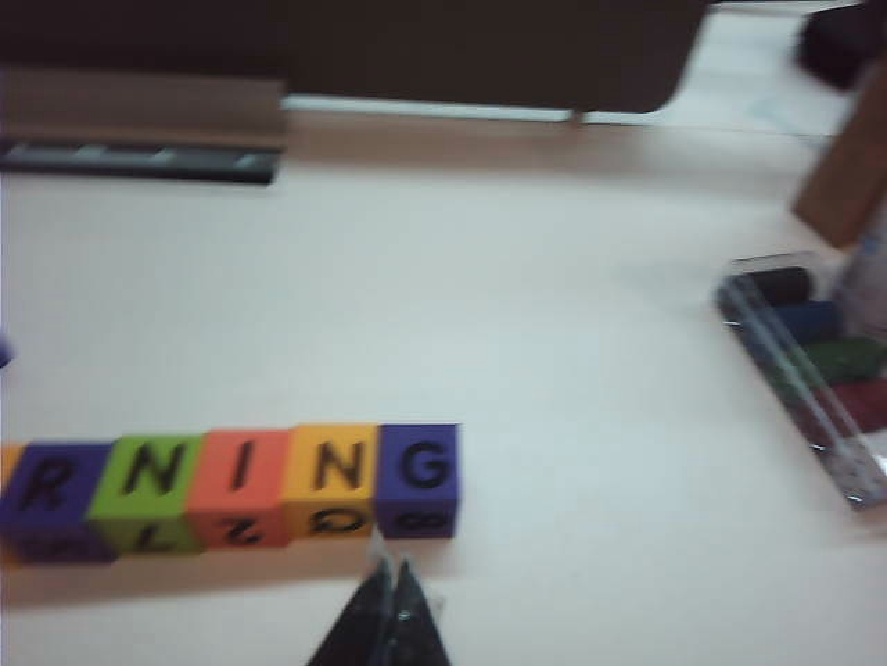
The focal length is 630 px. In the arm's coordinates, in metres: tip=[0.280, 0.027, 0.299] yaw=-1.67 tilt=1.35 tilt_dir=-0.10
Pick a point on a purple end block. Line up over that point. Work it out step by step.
Purple end block: at (417, 464)
Where the gripper would land: below the picture
Gap right in the picture ~ -0.007 m
Gap up in the picture ~ 0.169 m
Picture right, in the arm's axes = (cos(yaw), sin(yaw)) = (cos(-1.67), sin(-1.67)) = (-0.099, -0.995)
Picture up, in the arm's axes = (-sin(yaw), cos(yaw)) = (0.995, -0.099)
Move = gap right * picture right + gap up * picture up = -0.007 * (-0.099, -0.995) + 0.169 * (0.995, -0.099) = (0.169, -0.010) m
Goal = tip + move = (0.280, 0.027) + (0.169, -0.010) = (0.449, 0.017) m
Distance to move = sqrt(0.169**2 + (-0.010)**2) = 0.169 m
Lined up before the move (within 0.02 m)? 0.169 >= 0.02, so no
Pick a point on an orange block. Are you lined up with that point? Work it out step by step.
Orange block: at (331, 464)
Where the gripper would land: below the picture
Gap right in the picture ~ -0.057 m
Gap up in the picture ~ 0.166 m
Picture right, in the arm's axes = (cos(yaw), sin(yaw)) = (cos(-1.67), sin(-1.67)) = (-0.099, -0.995)
Picture up, in the arm's axes = (-sin(yaw), cos(yaw)) = (0.995, -0.099)
Move = gap right * picture right + gap up * picture up = -0.057 * (-0.099, -0.995) + 0.166 * (0.995, -0.099) = (0.171, 0.040) m
Goal = tip + move = (0.280, 0.027) + (0.171, 0.040) = (0.451, 0.067) m
Distance to move = sqrt(0.171**2 + 0.040**2) = 0.176 m
Lined up (within 0.02 m)? 0.176 >= 0.02, so no
